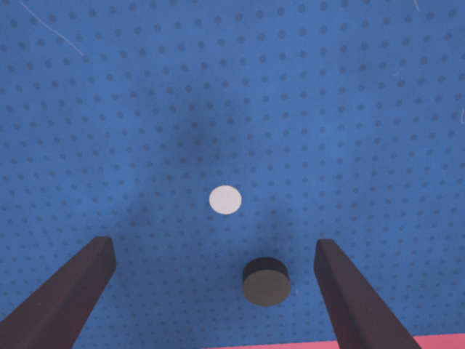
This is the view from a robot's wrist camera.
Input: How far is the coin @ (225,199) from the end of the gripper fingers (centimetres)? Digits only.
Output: 11.3
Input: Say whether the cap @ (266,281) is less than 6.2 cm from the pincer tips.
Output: Nope
